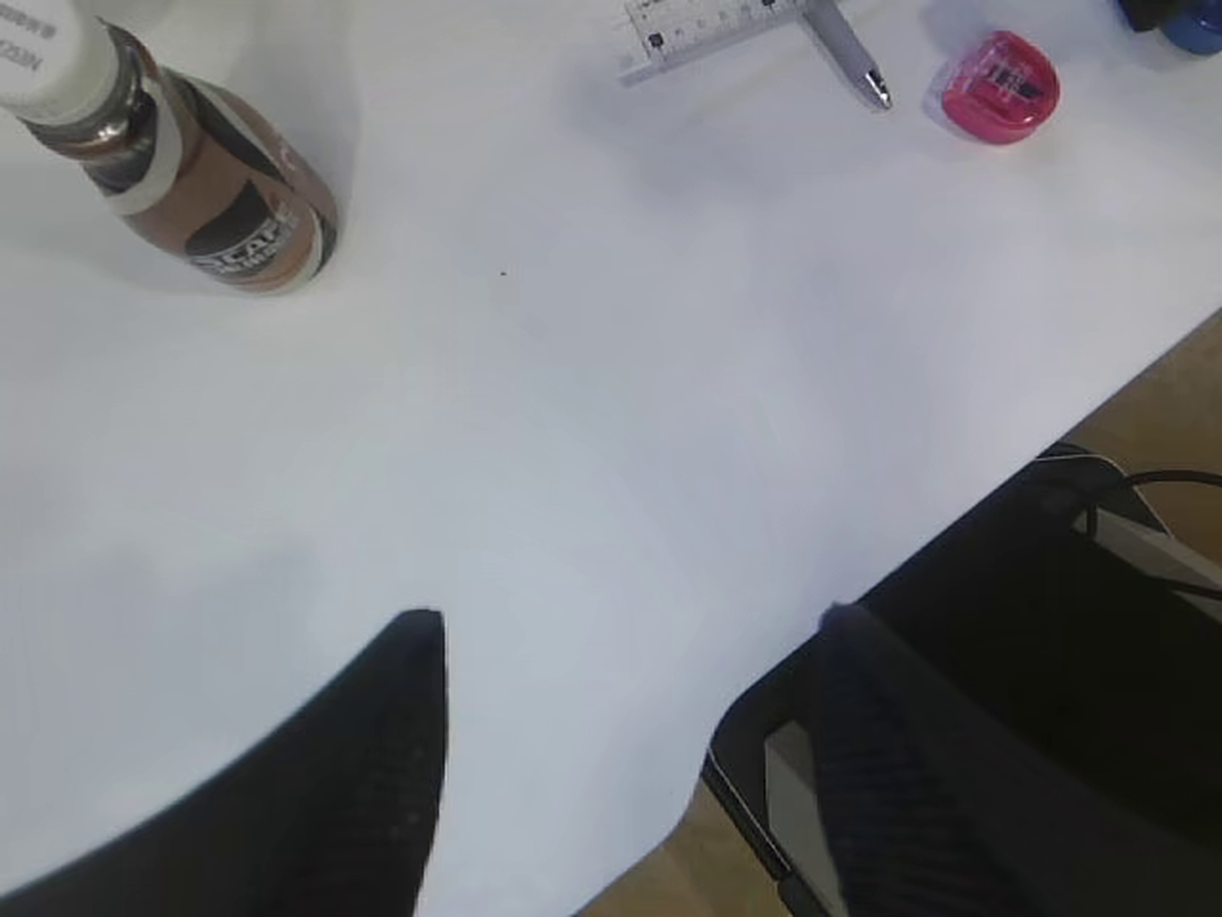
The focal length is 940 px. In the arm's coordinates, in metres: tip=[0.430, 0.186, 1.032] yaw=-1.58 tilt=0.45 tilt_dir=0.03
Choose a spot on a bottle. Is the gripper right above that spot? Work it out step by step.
Bottle: at (184, 161)
Going straight down, the gripper lands at: (634, 557)
Gap right in the picture ~ -0.132 m
Gap up in the picture ~ 0.121 m
Picture right, in the arm's axes = (cos(yaw), sin(yaw)) = (cos(-1.58), sin(-1.58)) = (-0.009, -1.000)
Picture up, in the arm's axes = (-sin(yaw), cos(yaw)) = (1.000, -0.009)
Move = gap right * picture right + gap up * picture up = -0.132 * (-0.009, -1.000) + 0.121 * (1.000, -0.009) = (0.122, 0.131) m
Target = tip + move = (0.430, 0.186) + (0.122, 0.131) = (0.552, 0.317) m
Length of the move = sqrt(0.122**2 + 0.131**2) = 0.179 m
Lined up (within 0.02 m)? 0.179 >= 0.02, so no
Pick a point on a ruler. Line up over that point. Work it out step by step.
Ruler: at (669, 33)
Going straight down, the gripper lands at: (634, 557)
Gap right in the picture ~ 0.014 m
Gap up in the picture ~ 0.219 m
Picture right, in the arm's axes = (cos(yaw), sin(yaw)) = (cos(-1.58), sin(-1.58)) = (-0.009, -1.000)
Picture up, in the arm's axes = (-sin(yaw), cos(yaw)) = (1.000, -0.009)
Move = gap right * picture right + gap up * picture up = 0.014 * (-0.009, -1.000) + 0.219 * (1.000, -0.009) = (0.219, -0.016) m
Target = tip + move = (0.430, 0.186) + (0.219, -0.016) = (0.649, 0.170) m
Length of the move = sqrt(0.219**2 + (-0.016)**2) = 0.220 m
Lined up to begin with (within 0.02 m)? 0.220 >= 0.02, so no
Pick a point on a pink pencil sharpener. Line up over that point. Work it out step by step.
Pink pencil sharpener: at (1003, 90)
Going straight down, the gripper lands at: (634, 557)
Gap right in the picture ~ 0.146 m
Gap up in the picture ~ 0.186 m
Picture right, in the arm's axes = (cos(yaw), sin(yaw)) = (cos(-1.58), sin(-1.58)) = (-0.009, -1.000)
Picture up, in the arm's axes = (-sin(yaw), cos(yaw)) = (1.000, -0.009)
Move = gap right * picture right + gap up * picture up = 0.146 * (-0.009, -1.000) + 0.186 * (1.000, -0.009) = (0.185, -0.148) m
Target = tip + move = (0.430, 0.186) + (0.185, -0.148) = (0.615, 0.038) m
Length of the move = sqrt(0.185**2 + (-0.148)**2) = 0.237 m
Lined up to begin with (within 0.02 m)? 0.237 >= 0.02, so no
